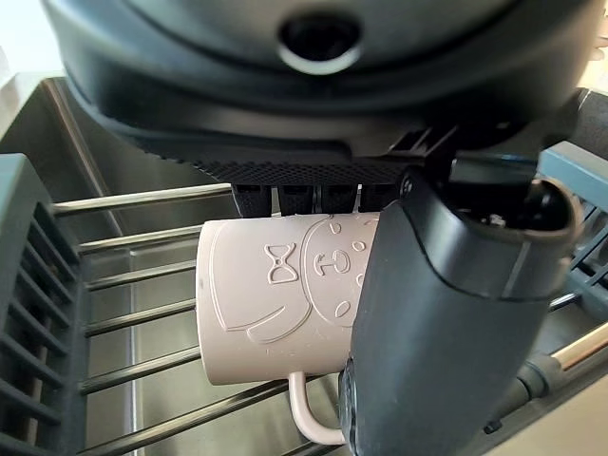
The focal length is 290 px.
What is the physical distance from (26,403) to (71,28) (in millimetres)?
116

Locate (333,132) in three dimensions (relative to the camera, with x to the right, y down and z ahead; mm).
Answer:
(3, -21, 58)

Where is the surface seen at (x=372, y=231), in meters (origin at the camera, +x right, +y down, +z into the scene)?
(0.020, -0.003, 0.105)

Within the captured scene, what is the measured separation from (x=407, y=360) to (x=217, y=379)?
0.067 metres

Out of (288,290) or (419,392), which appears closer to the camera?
(419,392)

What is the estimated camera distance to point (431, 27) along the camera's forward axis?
4.5cm

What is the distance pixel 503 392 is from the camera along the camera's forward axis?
2.73 inches

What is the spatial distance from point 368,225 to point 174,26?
80 mm

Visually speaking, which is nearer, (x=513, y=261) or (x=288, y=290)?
(x=513, y=261)

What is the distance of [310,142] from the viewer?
6.2 cm

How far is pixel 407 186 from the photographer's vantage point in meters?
0.067

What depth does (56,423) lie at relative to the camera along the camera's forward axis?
0.338 feet

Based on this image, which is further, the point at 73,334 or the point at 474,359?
the point at 73,334

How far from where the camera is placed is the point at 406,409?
0.241 ft

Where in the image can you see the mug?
[286, 299]

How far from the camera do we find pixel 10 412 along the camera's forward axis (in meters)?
0.089

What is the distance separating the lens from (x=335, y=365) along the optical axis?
99mm
